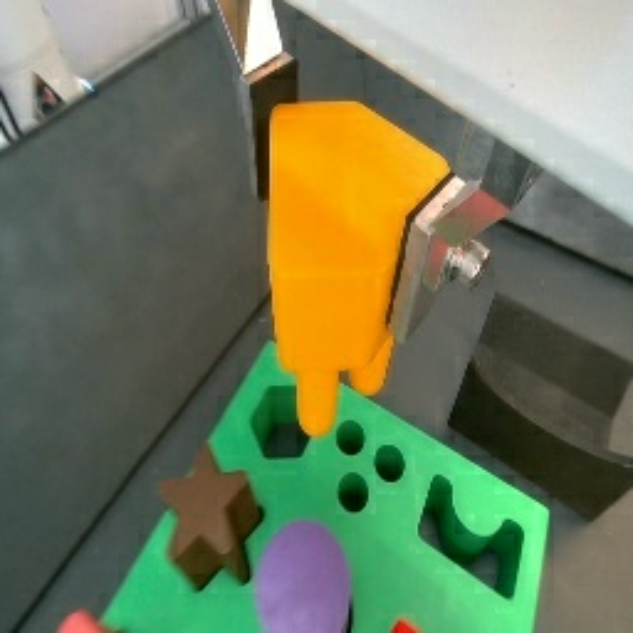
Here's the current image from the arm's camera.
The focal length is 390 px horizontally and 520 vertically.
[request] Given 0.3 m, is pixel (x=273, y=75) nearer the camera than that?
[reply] yes
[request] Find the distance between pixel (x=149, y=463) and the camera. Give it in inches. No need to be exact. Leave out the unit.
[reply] 13
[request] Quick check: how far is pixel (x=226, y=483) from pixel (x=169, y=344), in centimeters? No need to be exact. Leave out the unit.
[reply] 17
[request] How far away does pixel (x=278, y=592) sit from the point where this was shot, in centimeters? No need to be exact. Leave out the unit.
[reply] 19
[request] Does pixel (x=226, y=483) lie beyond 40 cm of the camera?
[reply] no
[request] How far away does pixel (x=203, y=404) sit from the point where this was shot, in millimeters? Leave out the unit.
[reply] 368
